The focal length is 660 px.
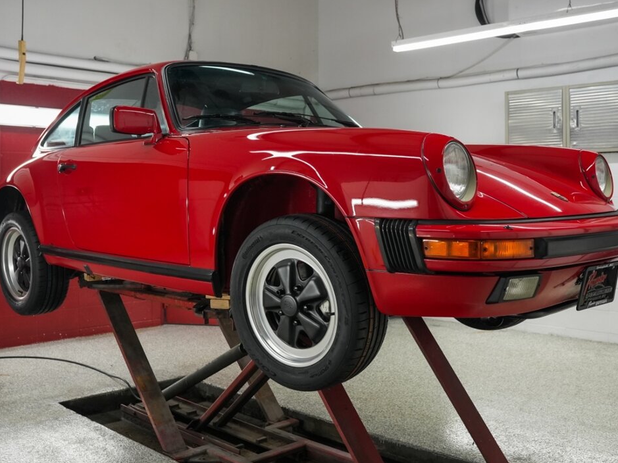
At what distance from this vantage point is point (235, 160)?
6.62 ft

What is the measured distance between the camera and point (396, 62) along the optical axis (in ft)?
24.5

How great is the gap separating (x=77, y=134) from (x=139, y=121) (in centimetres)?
91

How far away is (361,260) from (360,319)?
0.16 m

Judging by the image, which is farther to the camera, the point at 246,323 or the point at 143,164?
the point at 143,164

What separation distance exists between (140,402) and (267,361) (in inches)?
110

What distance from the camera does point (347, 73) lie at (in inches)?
311

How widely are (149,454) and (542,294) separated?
207 centimetres

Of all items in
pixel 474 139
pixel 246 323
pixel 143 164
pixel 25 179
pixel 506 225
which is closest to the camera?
pixel 506 225

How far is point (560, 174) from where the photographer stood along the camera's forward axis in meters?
2.35

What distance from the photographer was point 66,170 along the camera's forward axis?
2.84 metres

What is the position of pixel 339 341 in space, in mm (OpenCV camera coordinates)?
(80, 291, 1766)

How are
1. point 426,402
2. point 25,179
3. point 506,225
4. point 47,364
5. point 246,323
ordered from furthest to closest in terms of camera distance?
point 47,364, point 426,402, point 25,179, point 246,323, point 506,225

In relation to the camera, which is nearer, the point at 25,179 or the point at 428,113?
the point at 25,179

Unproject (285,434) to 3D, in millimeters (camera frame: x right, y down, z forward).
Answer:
(-132, 1165, 3834)

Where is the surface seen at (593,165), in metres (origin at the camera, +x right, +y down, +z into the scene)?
(1.01, -0.23, 2.34)

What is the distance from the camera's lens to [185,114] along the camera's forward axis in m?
2.38

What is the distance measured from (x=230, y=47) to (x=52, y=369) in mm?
3899

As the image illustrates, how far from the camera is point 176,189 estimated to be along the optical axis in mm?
2211

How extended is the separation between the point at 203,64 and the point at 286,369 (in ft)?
4.20

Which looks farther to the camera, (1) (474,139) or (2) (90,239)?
(1) (474,139)

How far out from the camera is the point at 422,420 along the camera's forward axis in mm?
3787

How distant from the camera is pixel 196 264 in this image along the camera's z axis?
215cm
